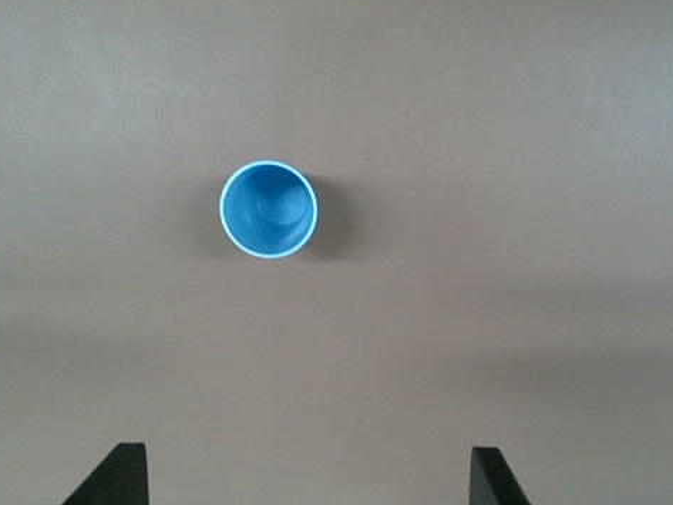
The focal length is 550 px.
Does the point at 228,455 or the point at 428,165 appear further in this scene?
the point at 228,455

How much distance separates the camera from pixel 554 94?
520 mm

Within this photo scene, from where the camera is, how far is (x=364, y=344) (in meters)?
0.564

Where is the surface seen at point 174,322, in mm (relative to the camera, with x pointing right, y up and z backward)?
(-166, -72, -568)

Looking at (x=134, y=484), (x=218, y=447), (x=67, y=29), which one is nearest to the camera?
(x=134, y=484)

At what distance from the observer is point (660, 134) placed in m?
0.521

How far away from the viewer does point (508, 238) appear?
0.542 m

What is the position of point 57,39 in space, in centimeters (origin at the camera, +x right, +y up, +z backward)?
(-26.6, 20.4, -53.1)

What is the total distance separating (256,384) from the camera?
0.575 metres

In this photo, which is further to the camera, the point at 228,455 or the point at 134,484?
the point at 228,455

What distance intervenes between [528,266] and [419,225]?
11.8 centimetres

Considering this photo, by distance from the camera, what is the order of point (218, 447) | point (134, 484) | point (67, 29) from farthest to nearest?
point (218, 447)
point (67, 29)
point (134, 484)

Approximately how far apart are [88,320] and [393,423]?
1.094ft

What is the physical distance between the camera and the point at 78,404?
0.586m

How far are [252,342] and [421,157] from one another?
0.253 metres

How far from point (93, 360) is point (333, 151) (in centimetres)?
33.1

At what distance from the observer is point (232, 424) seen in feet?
1.909

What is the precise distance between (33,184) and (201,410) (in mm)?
285

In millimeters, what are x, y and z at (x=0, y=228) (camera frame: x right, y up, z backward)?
(-339, 24, -560)

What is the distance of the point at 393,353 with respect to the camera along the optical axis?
0.564 m

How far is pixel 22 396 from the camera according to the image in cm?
58.7

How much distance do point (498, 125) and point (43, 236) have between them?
0.465 meters
